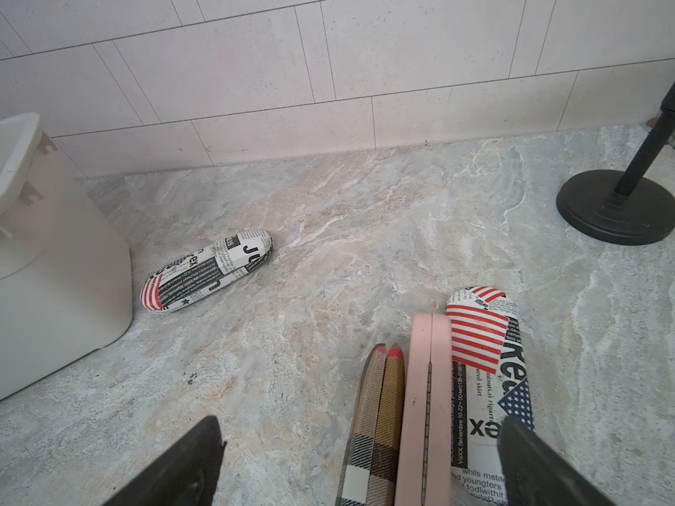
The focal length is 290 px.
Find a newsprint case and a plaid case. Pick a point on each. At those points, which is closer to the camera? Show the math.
Newsprint case: pixel (208, 269), depth ≈ 34.3 cm
Plaid case: pixel (371, 419), depth ≈ 19.7 cm
Compare the depths: 19.7 < 34.3
Closer: plaid case
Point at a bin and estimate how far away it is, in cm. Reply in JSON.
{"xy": [22, 259], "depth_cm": 23.7}
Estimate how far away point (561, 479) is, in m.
0.07
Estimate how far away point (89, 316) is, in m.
0.30
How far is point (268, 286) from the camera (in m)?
0.36
